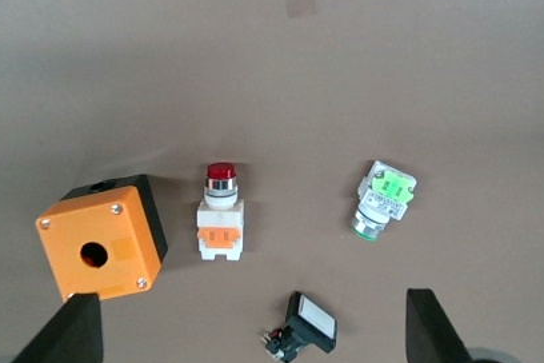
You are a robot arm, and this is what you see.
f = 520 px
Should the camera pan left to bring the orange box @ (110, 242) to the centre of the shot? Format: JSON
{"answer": "yes"}

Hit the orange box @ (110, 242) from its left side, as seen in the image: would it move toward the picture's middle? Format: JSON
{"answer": "yes"}

